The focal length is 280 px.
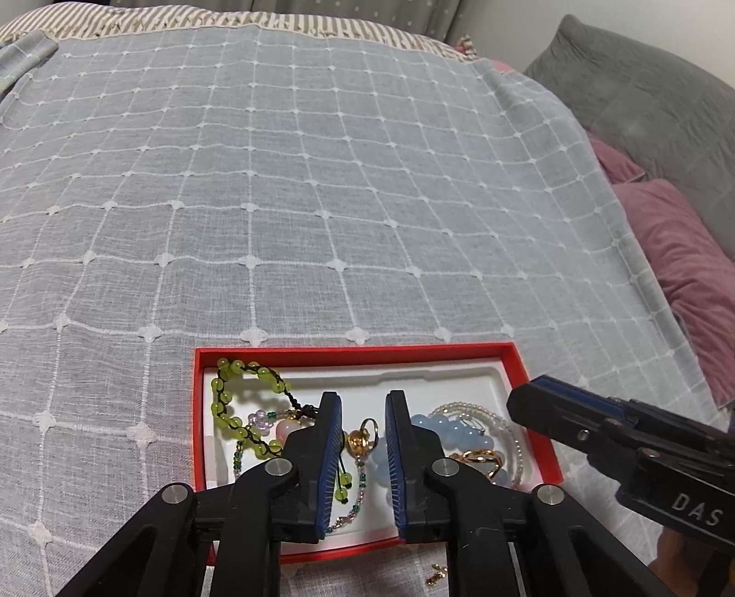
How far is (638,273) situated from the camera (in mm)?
414

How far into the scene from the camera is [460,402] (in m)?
0.184

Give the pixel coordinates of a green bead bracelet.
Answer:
[229,404]

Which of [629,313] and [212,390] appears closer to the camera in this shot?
[212,390]

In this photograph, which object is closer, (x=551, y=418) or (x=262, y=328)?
(x=551, y=418)

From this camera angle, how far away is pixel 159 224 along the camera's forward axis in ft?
0.817

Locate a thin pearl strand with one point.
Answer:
(464, 406)

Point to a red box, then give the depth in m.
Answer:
(348, 353), 0.161 m

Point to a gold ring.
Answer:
(477, 458)

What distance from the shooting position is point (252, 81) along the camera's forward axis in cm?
46.9

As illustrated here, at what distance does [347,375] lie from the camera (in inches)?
6.54

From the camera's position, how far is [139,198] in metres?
0.263

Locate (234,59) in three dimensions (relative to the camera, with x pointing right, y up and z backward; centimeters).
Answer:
(-25.5, 47.4, -47.2)

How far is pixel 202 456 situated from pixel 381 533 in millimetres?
85

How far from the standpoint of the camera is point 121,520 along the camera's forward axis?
112mm

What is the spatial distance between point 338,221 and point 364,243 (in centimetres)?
3.7

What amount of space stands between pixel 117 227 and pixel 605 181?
2.379 ft

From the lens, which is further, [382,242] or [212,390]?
[382,242]

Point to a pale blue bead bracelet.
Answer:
(453, 429)

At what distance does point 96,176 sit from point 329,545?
41.3cm

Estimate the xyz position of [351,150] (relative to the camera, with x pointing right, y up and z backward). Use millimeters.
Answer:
(-24, 227, -448)

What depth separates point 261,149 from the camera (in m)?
0.380
